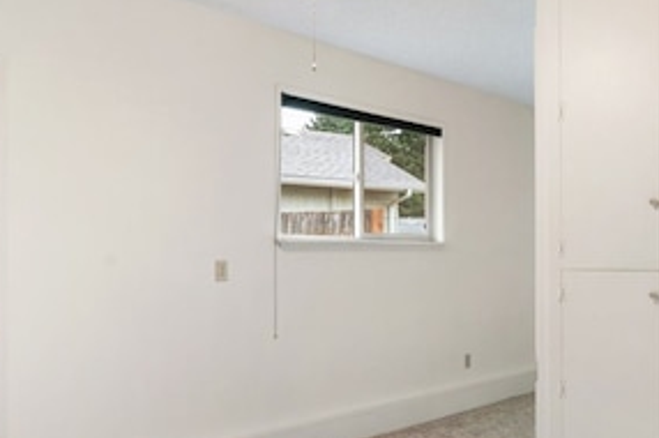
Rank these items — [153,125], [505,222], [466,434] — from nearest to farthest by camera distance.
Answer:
[153,125] → [466,434] → [505,222]

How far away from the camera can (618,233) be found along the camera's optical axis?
315 centimetres

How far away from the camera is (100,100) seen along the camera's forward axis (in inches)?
160

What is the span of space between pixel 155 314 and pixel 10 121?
1.08 meters

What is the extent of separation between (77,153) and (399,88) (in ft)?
7.30

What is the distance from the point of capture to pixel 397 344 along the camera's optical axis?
212 inches

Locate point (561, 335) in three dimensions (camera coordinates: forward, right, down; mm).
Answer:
(3336, 969, 487)

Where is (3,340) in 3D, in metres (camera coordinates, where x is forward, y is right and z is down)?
(3.75, -1.33, 0.52)

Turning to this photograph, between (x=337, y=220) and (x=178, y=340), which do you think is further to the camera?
(x=337, y=220)

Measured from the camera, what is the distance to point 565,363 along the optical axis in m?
3.32

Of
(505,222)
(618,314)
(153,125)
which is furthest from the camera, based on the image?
(505,222)

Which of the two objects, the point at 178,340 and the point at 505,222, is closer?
the point at 178,340

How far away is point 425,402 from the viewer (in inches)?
214

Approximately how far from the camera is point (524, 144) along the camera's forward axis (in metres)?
6.42

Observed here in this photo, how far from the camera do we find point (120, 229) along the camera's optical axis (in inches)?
162

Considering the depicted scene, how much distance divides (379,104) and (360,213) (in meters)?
0.70

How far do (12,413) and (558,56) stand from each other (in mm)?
2751

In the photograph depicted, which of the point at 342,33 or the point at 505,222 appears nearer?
the point at 342,33

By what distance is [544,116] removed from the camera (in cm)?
343

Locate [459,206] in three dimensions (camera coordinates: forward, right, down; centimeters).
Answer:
(584, 94, -9)

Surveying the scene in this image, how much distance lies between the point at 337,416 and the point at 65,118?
2.21m

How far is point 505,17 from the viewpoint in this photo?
4.28 m

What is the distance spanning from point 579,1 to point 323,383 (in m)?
2.68
